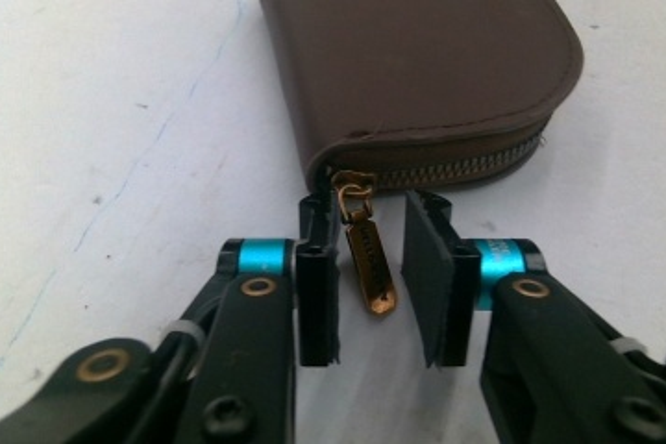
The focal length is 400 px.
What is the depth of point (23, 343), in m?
0.103
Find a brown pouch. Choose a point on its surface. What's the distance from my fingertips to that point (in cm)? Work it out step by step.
Where the fingertips would meet: at (371, 248), depth ≈ 11.4 cm
Brown pouch: at (428, 82), depth ≈ 10.5 cm
Ahead = object depth - fingertip depth = 10.5 - 11.4 = -0.9 cm
Right of the fingertips ≈ 1.4 cm
Down from the fingertips ≈ -4.4 cm
Straight-line distance = √(ahead² + right² + down²) = √((-0.9)² + 1.4² + (-4.4)²) = 4.7 cm
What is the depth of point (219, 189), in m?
0.123
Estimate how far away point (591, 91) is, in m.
0.140
